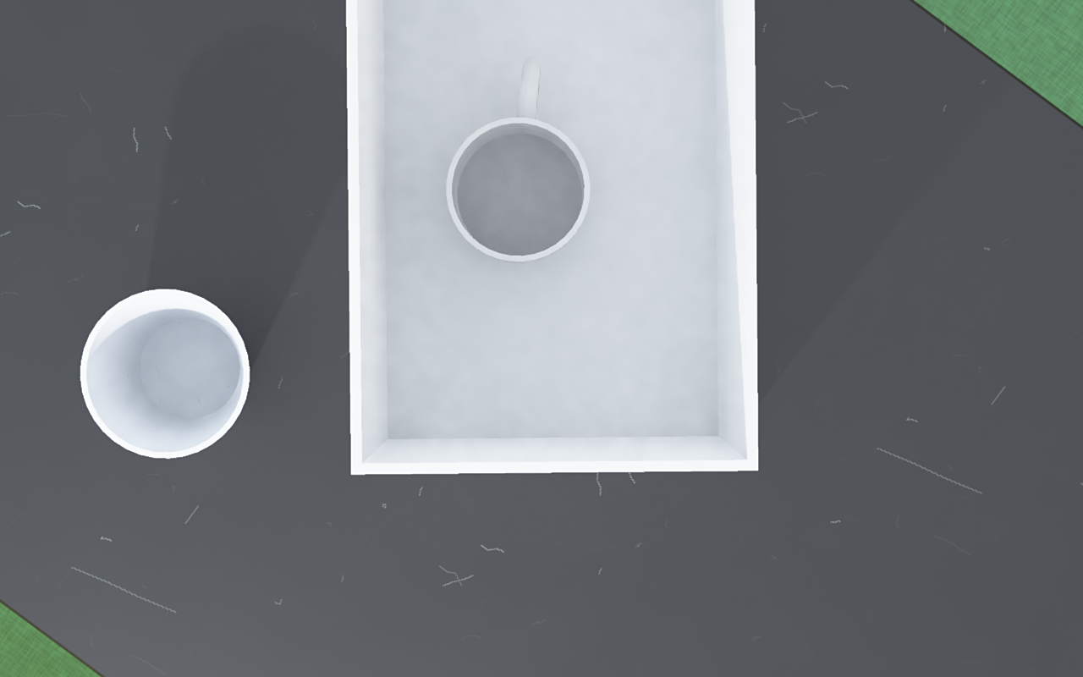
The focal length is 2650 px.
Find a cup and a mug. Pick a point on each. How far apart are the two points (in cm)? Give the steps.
Cup: at (165, 373), depth ≈ 151.8 cm
Mug: at (519, 183), depth ≈ 151.3 cm
Offset across the image ≈ 23.0 cm
Depth offset = 151.8 − 151.3 = 0.5 cm
Straight-line distance = √(offset across the image² + depth offset²) = √(23.0² + 0.5²) = 23.0 cm
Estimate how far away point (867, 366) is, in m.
1.52
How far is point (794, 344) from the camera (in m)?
1.52
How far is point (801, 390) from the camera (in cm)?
152.1
